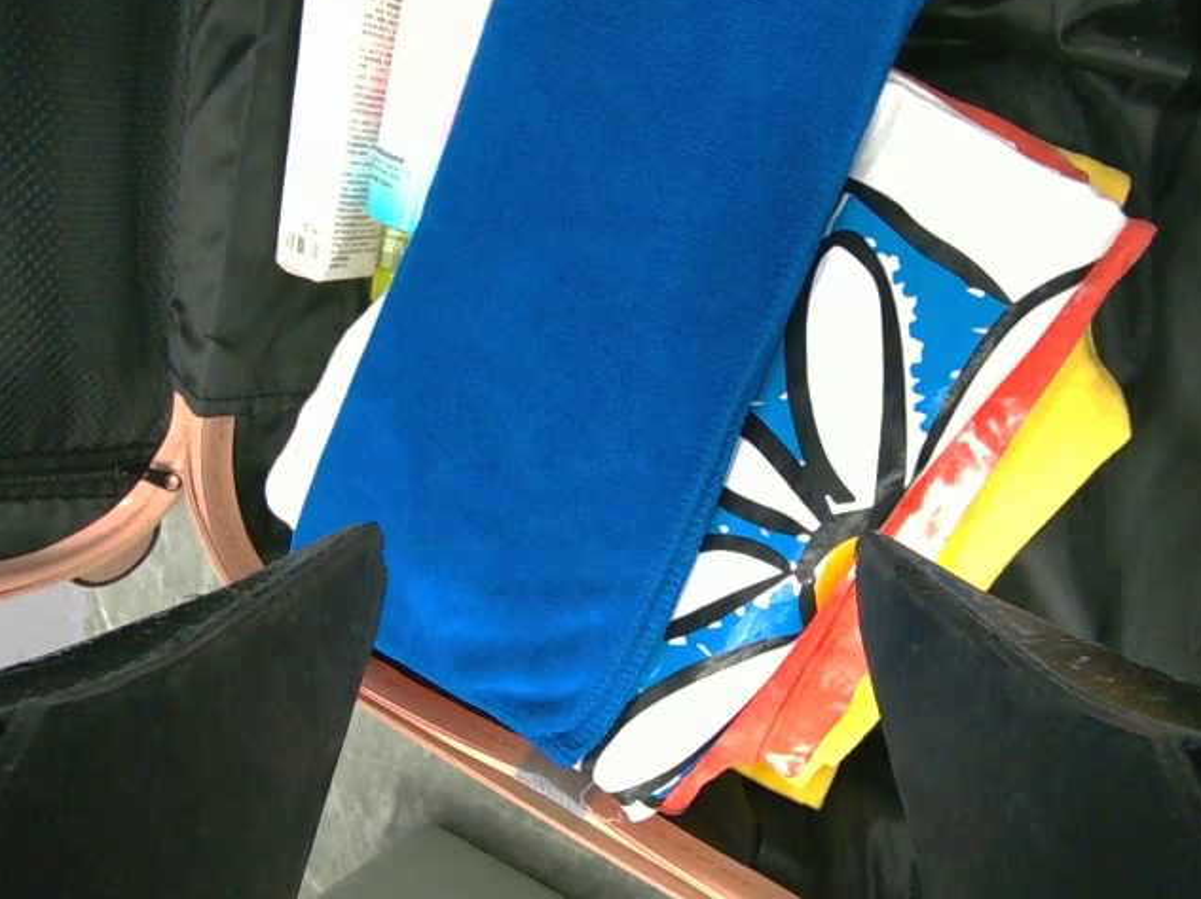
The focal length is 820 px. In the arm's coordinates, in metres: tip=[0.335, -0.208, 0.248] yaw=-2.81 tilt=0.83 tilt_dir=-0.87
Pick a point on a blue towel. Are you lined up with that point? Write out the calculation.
Blue towel: at (670, 107)
Spot straight below the gripper: (771, 457)
Gap right in the image ≈ -0.036 m
Gap up in the image ≈ 0.112 m
Image right, in the arm's axes = (cos(yaw), sin(yaw)) = (cos(-2.81), sin(-2.81)) = (-0.946, -0.326)
Image up, in the arm's axes = (-sin(yaw), cos(yaw)) = (0.326, -0.946)
Move = gap right · image right + gap up · image up = -0.036 · (-0.946, -0.326) + 0.112 · (0.326, -0.946) = (0.071, -0.094) m
New position = tip + move = (0.335, -0.208) + (0.071, -0.094) = (0.406, -0.302) m
Distance to move = √(0.071² + (-0.094)²) = 0.118 m
Lined up (within 0.02 m)? 0.118 ≥ 0.02, so no
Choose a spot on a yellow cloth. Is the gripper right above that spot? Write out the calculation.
Yellow cloth: at (1072, 435)
Spot straight below the gripper: (771, 457)
Gap right in the image ≈ 0.092 m
Gap up in the image ≈ 0.007 m
Image right, in the arm's axes = (cos(yaw), sin(yaw)) = (cos(-2.81), sin(-2.81)) = (-0.946, -0.326)
Image up, in the arm's axes = (-sin(yaw), cos(yaw)) = (0.326, -0.946)
Move = gap right · image right + gap up · image up = 0.092 · (-0.946, -0.326) + 0.007 · (0.326, -0.946) = (-0.085, -0.037) m
New position = tip + move = (0.335, -0.208) + (-0.085, -0.037) = (0.250, -0.245) m
Distance to move = √((-0.085)² + (-0.037)²) = 0.093 m
Lined up (within 0.02 m)? 0.093 ≥ 0.02, so no
